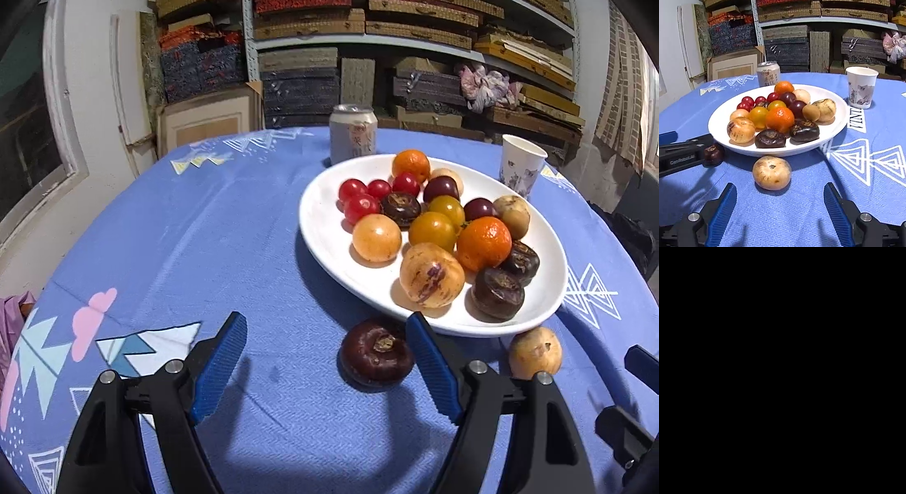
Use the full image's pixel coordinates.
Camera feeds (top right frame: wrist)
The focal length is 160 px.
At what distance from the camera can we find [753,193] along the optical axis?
177mm

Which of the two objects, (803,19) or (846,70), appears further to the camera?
(803,19)

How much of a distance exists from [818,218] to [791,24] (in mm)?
1430

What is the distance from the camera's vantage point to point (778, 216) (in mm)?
149

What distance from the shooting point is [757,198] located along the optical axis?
6.73 inches

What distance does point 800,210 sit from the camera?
15.3 centimetres

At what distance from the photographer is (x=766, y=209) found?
15.7 centimetres

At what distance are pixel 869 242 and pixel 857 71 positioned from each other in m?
0.36

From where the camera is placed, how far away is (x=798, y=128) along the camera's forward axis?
0.760ft

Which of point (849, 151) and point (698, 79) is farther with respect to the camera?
point (698, 79)

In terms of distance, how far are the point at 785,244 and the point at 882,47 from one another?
139.2 cm

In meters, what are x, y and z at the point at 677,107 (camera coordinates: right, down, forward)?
(-0.379, -0.070, 0.494)

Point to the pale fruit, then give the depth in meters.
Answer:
[772,172], 0.169 meters

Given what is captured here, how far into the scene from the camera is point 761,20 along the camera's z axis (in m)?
1.20

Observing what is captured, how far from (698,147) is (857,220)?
150 millimetres

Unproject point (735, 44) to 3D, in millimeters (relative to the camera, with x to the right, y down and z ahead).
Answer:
(-472, -815, 1454)

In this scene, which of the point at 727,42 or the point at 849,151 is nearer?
the point at 849,151

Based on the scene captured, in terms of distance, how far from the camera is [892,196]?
0.14 m
